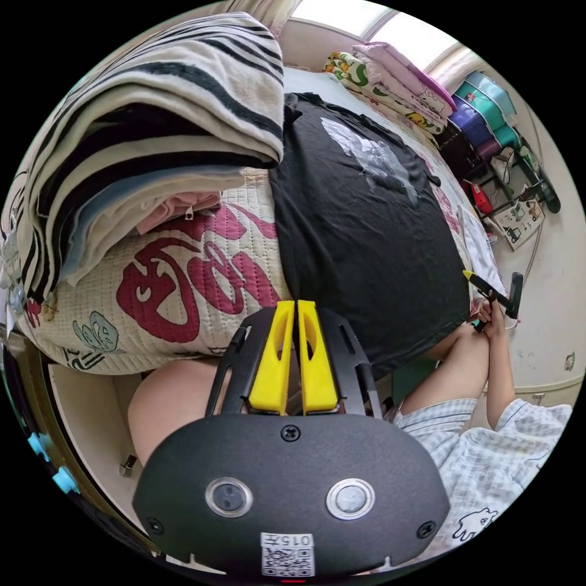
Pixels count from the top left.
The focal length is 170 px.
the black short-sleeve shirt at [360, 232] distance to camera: 26.6 centimetres.
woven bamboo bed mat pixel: Not in view.
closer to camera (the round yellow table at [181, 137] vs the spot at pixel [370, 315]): Round yellow table not found.
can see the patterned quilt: YES.
